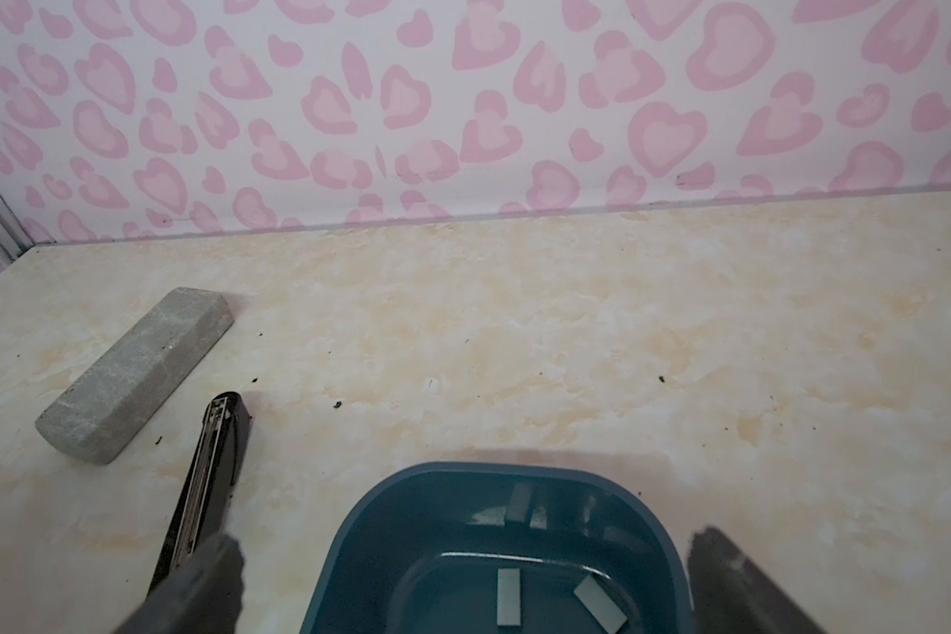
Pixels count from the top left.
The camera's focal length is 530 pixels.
to bring the blue bin seen at (514, 470) to the grey speckled block seen at (135, 386), closer to camera or farther from camera?
Farther

Taking the blue bin seen at (514, 470) as the fixed target, in which direction, right or left, must the grey speckled block seen at (135, 386) travel within the frame?
Right

